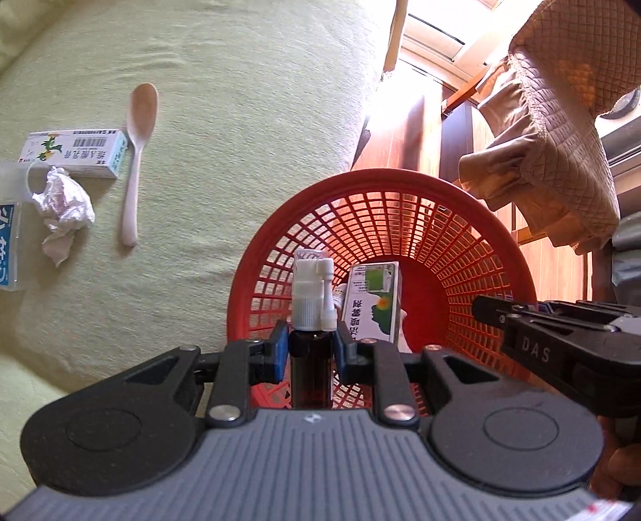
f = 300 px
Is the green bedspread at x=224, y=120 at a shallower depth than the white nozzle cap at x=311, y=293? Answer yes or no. No.
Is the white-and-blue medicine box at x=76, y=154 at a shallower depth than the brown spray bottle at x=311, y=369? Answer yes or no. No.
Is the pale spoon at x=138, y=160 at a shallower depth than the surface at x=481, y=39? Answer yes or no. Yes.
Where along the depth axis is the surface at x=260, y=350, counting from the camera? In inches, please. The depth is 4 inches.
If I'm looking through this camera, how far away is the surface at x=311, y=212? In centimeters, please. It's about 21 centimeters away.
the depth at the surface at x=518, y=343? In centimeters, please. Roughly 14 centimeters from the viewpoint.
